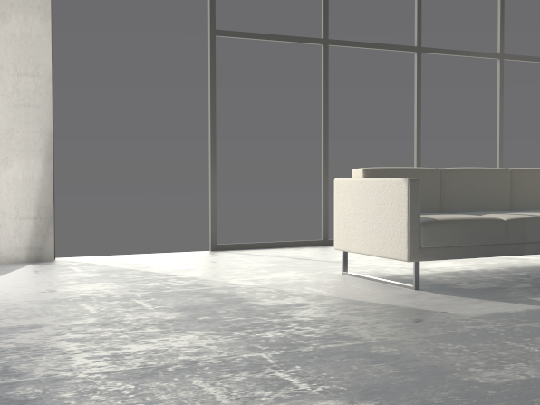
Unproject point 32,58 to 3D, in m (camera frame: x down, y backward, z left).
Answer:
(-1.01, -5.67, 1.66)

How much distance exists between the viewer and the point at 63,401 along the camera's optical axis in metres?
2.18

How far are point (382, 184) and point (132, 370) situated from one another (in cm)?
224

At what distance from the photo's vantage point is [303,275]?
4863 millimetres

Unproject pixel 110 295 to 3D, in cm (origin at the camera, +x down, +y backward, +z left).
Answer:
(47, -410, 81)

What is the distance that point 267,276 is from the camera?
4827 millimetres

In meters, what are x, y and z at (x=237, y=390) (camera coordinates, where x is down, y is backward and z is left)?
(0.53, -2.29, 0.09)

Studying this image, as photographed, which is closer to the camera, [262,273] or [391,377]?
[391,377]

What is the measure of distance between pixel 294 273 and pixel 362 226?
62cm

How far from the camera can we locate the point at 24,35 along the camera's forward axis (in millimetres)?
5646

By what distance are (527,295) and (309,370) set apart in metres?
1.91

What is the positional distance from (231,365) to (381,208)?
2045 mm

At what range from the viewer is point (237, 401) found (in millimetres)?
2169

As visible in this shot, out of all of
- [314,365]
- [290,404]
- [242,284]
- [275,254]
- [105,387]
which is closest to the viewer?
[290,404]

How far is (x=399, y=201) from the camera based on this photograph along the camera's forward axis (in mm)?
4269

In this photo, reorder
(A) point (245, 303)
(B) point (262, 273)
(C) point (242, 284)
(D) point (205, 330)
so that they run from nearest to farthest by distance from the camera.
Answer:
1. (D) point (205, 330)
2. (A) point (245, 303)
3. (C) point (242, 284)
4. (B) point (262, 273)

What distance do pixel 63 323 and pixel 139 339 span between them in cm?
50

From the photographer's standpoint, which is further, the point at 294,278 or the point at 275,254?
the point at 275,254

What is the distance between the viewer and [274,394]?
2238 mm

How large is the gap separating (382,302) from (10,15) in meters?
3.41

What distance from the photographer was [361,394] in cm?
223

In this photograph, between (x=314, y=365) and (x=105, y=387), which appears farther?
(x=314, y=365)

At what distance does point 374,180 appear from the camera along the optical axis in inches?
177
